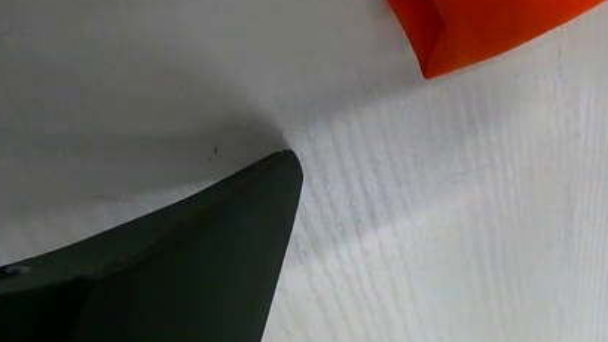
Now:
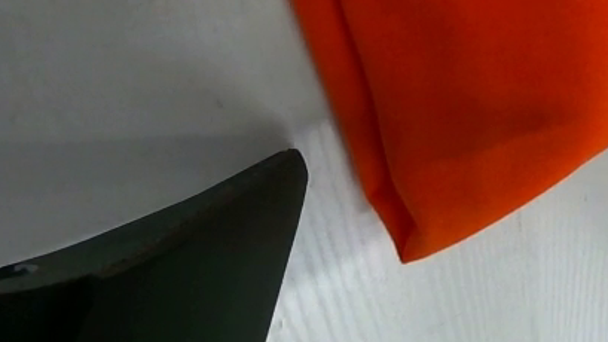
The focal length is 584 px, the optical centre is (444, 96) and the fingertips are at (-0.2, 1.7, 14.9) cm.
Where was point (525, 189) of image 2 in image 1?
out of view
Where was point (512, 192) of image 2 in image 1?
[558, 1]
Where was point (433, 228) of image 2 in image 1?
[464, 30]
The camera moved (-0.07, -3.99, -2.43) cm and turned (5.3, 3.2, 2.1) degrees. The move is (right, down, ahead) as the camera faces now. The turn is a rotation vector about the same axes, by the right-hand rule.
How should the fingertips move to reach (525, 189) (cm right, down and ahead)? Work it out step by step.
Same point in image 1: out of view, so can't triangulate
Depth by eye ≈ 17.5 cm
Right of the camera = (x - centre x) * depth / focal length = (525 - 444) * 17.5 / 584 = 2.4 cm
Down from the camera = (y - centre y) * depth / focal length = (189 - 96) * 17.5 / 584 = 2.8 cm
From the fingertips = (right, down, depth) - fingertips = (2.4, 2.8, 17.5) - (-0.2, 1.7, 14.9) = (2.6, 1.1, 2.6) cm
Between the fingers? no
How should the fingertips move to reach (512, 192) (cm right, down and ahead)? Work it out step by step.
Same point in image 1: (558, 1)
Lens distortion: small
Corrected for the turn = (558, 1) rotated by (-5.3, -3.2, -2.1) degrees = (521, 53)
Disparity in y = 53 - 192 = -139 px
Pixels from centre = 53 - 96 = -43 px
Depth = (focal length * move down - pixels from centre * move ahead) / disparity = (584 * (-3.99) - (-43) * (-2.43)) / (-139) = (-2330.16 - 104.49) / (-139) = -2434.65 / (-139) = 17.5 cm
Right of the camera = (x - centre x) * depth / focal length = (512 - 444) * 17.5 / 584 = 2.0 cm
Down from the camera = (y - centre y) * depth / focal length = (192 - 96) * 17.5 / 584 = 2.9 cm
From the fingertips = (right, down, depth) - fingertips = (2.0, 2.9, 17.5) - (-0.2, 1.7, 14.9) = (2.2, 1.2, 2.6) cm
Between the fingers? no
